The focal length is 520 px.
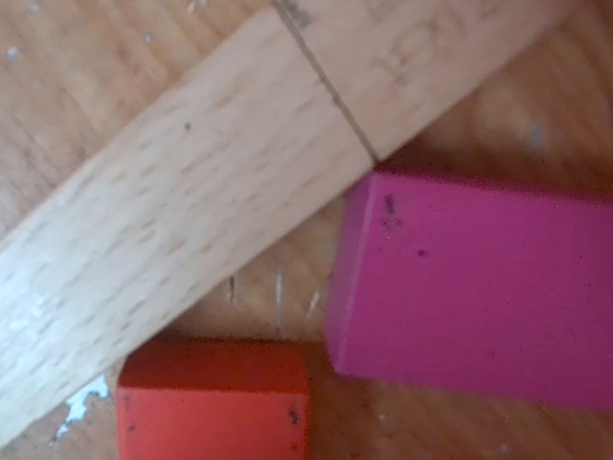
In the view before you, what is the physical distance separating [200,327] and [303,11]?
0.051m

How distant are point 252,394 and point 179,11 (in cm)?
5.5

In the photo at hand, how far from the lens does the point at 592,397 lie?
0.274 ft

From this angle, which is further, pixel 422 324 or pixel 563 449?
pixel 563 449

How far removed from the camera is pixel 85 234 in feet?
0.229

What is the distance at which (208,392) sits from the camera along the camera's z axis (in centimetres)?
7.5

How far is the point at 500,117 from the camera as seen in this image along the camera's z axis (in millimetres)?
88

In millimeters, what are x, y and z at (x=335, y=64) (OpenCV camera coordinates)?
(3, -20, 69)

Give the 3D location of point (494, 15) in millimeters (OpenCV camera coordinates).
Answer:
(22, -24, 70)

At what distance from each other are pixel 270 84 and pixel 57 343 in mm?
47

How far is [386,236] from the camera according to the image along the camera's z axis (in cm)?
7.4

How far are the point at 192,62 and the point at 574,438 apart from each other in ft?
0.300

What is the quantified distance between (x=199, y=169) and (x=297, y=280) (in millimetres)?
29

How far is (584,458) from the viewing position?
0.339 ft

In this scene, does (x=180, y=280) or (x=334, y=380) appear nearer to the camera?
(x=180, y=280)

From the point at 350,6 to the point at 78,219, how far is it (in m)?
0.045

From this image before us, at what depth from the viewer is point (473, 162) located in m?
0.089

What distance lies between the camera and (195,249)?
72 millimetres

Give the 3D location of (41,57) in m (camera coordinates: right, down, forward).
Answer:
(-0.042, -0.026, 0.077)

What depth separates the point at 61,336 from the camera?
2.86 inches
